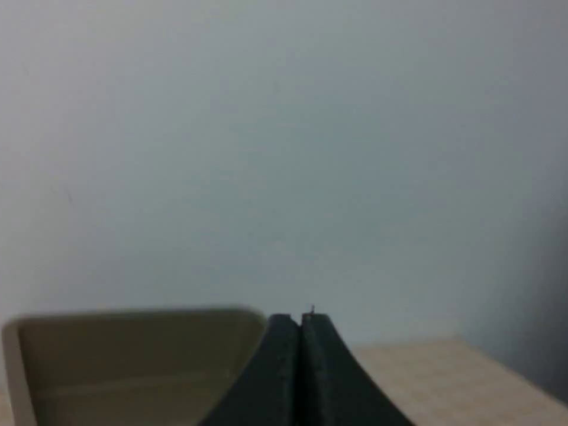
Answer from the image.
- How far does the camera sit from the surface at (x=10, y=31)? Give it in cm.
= 46.0
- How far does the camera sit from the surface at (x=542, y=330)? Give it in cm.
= 109.3
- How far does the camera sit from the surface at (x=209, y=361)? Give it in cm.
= 67.1
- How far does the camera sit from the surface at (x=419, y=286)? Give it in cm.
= 85.1
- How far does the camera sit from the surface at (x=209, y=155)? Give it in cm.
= 59.1
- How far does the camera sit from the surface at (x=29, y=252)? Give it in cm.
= 54.0
